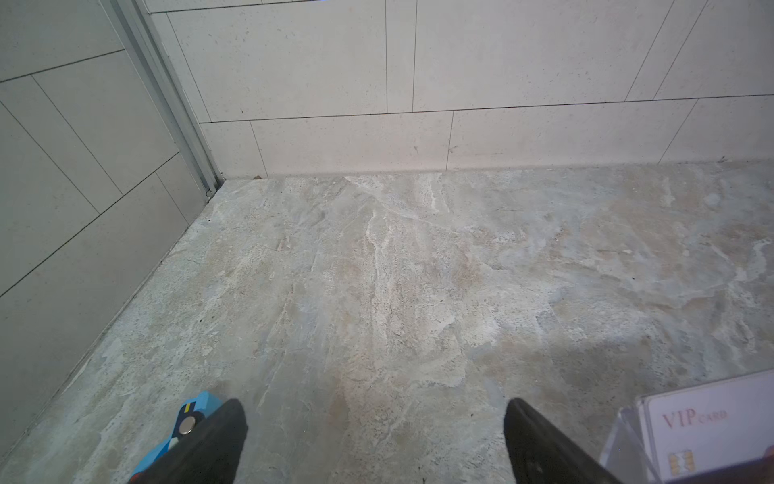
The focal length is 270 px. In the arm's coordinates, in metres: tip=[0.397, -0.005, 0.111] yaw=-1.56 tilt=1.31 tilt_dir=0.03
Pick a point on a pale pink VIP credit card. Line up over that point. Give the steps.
Pale pink VIP credit card: at (683, 432)
Going straight down, the gripper lands: below the image
Offset right in the image ~ 0.137 m
Offset up in the image ~ 0.003 m
Image right, in the arm's axes = (cos(yaw), sin(yaw)) = (cos(-1.56), sin(-1.56)) = (0.011, -1.000)
Image up, in the arm's axes = (-sin(yaw), cos(yaw)) = (1.000, 0.011)
Move = offset right * image right + offset up * image up = 0.137 * (0.011, -1.000) + 0.003 * (1.000, 0.011) = (0.005, -0.137) m
Goal = tip + move = (0.397, -0.005) + (0.005, -0.137) = (0.402, -0.142) m
Distance to move = sqrt(0.005**2 + (-0.137)**2) = 0.137 m
Lined up before moving (within 0.02 m)? 0.137 >= 0.02, so no
